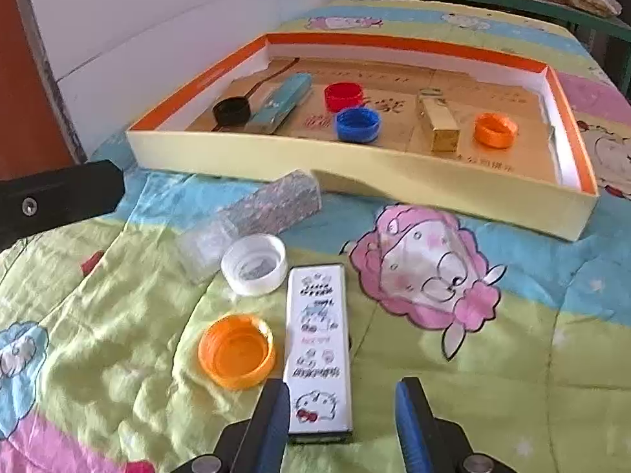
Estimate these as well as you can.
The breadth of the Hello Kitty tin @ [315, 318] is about 2.4 centimeters.
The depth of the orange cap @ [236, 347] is 15.7 centimeters.
